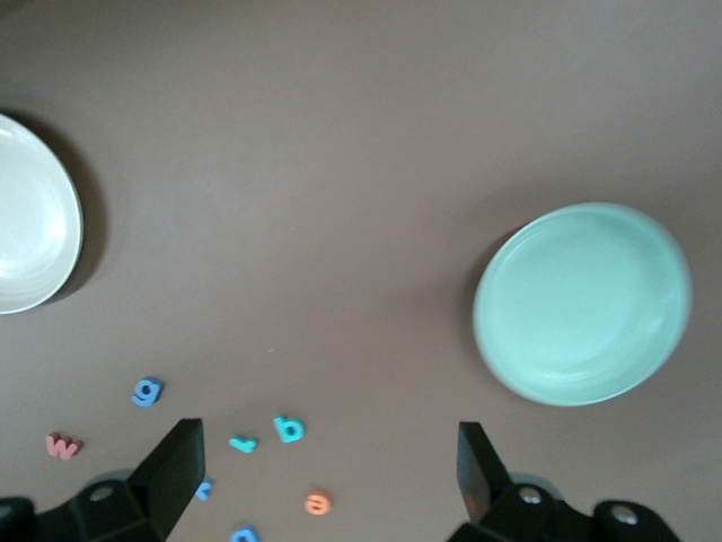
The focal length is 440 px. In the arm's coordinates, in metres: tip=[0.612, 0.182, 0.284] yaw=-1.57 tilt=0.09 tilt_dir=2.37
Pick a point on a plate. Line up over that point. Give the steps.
Plate: at (582, 302)
Where the gripper would land: (367, 282)
Error right in the picture ~ 0.215 m
Error up in the picture ~ -0.019 m
Picture right, in the arm's axes = (cos(yaw), sin(yaw)) = (cos(-1.57), sin(-1.57)) = (0.001, -1.000)
Picture up, in the arm's axes = (-sin(yaw), cos(yaw)) = (1.000, 0.001)
Move = error right * picture right + error up * picture up = 0.215 * (0.001, -1.000) + (-0.019) * (1.000, 0.001) = (-0.019, -0.215) m
Goal = tip + move = (0.612, 0.182) + (-0.019, -0.215) = (0.593, -0.033) m
Distance to move = sqrt((-0.019)**2 + (-0.215)**2) = 0.216 m
Lined up before the move (within 0.02 m)? 0.216 >= 0.02, so no
